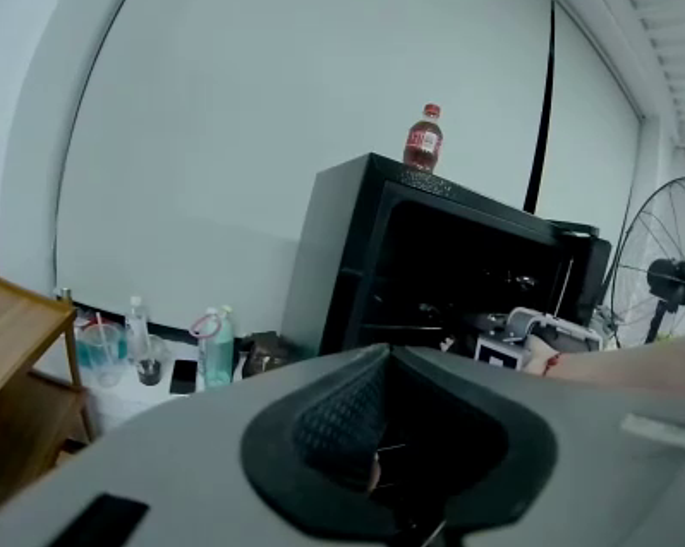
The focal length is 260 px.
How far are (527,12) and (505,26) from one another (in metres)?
0.282

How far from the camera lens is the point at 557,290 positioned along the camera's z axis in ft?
1.111

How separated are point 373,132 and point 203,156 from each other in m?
0.494

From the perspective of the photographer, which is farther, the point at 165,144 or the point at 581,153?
the point at 581,153

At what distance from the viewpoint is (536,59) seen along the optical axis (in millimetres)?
766

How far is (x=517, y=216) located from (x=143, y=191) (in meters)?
0.845

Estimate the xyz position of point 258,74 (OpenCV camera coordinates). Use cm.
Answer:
(-25.3, -53.2, 57.6)

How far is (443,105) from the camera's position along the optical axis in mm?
732

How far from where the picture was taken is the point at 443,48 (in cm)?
66.2

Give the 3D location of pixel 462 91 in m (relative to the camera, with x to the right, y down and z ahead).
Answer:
(0.433, -0.662, 0.733)

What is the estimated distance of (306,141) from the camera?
66.7 cm

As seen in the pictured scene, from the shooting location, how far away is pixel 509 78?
760mm

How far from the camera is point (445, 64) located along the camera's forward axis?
0.682m

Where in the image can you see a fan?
(684, 270)

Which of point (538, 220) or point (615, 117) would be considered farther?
point (615, 117)

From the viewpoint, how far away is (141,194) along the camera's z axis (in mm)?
607

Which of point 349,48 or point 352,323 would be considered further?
point 349,48

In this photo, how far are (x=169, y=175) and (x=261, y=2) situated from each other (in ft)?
1.875
